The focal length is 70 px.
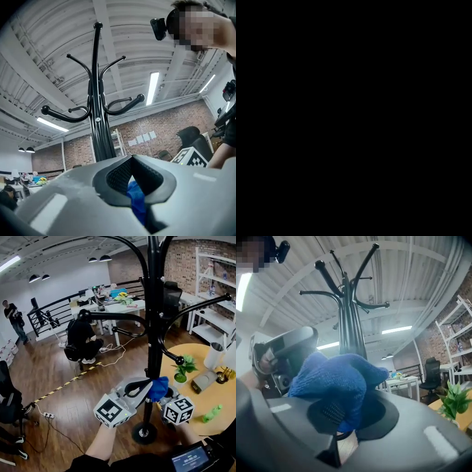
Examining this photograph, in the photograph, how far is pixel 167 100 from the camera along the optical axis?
2424mm

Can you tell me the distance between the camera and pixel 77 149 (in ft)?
9.80

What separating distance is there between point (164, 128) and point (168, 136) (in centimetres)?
34.5

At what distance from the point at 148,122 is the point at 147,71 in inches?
76.10

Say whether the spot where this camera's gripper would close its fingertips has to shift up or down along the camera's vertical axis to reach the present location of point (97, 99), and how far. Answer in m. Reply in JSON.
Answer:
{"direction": "up", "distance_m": 0.105}

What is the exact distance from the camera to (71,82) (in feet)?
5.04

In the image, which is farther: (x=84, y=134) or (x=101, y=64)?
(x=84, y=134)

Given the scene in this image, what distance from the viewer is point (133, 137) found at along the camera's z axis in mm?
2639

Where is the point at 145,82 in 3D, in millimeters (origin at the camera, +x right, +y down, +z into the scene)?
(857, -1166, 1977)

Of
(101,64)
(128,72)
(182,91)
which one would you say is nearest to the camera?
(101,64)

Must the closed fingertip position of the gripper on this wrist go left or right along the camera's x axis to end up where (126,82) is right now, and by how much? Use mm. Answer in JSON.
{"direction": "right", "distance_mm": 209}

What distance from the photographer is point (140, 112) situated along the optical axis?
297.2cm

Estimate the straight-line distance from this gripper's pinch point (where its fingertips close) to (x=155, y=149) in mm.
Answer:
2795

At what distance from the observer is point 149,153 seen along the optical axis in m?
2.25

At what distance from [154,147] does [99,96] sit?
2.80m

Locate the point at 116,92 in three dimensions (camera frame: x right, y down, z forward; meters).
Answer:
(-0.053, -0.655, 1.743)

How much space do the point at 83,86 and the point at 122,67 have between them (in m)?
1.12

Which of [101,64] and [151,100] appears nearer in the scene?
[101,64]

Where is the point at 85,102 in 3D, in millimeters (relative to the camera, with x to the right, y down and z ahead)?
(-1111, -530, 2271)

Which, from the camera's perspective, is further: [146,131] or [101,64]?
[146,131]

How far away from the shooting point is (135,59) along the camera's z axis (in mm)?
1341

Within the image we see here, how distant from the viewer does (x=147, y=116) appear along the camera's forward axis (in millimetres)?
2828

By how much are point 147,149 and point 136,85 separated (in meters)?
2.34

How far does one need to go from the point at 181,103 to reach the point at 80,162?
5683mm

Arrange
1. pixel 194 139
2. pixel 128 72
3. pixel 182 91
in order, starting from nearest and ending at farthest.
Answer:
1. pixel 194 139
2. pixel 128 72
3. pixel 182 91

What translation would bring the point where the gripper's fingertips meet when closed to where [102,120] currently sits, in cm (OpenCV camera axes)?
(-6.7, -5.2, 6.6)

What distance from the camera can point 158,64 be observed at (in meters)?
1.45
